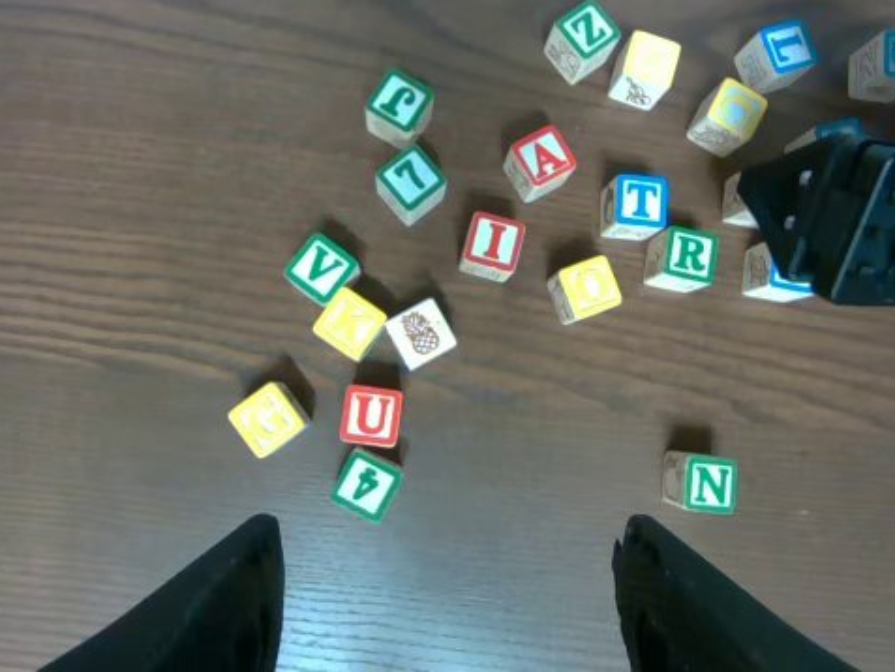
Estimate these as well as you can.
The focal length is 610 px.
Question: State the gripper-frame displacement from the fingertips to the K-sided block seen at (539, 164). (in cm) Just the number. Count left and down and forward as positive.
Answer: -5.4, -0.6, 28.7

Question: Check whether the yellow-faced cube seen at (351, 321) lies right of the TCP.
Answer: No.

